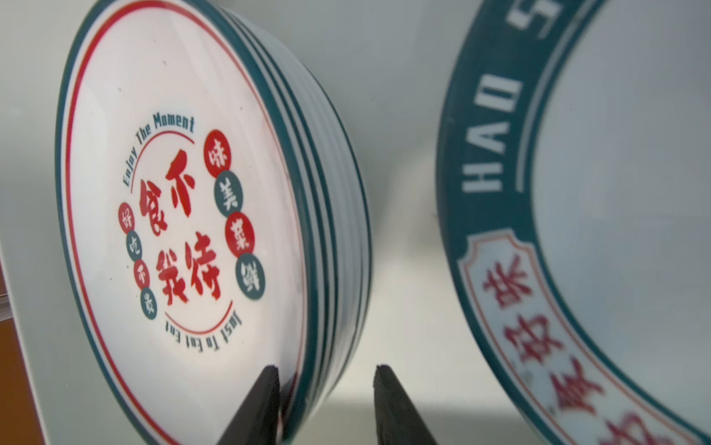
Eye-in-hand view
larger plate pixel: (501,148)
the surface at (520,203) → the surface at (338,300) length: 6.2cm
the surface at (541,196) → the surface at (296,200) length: 7.2cm
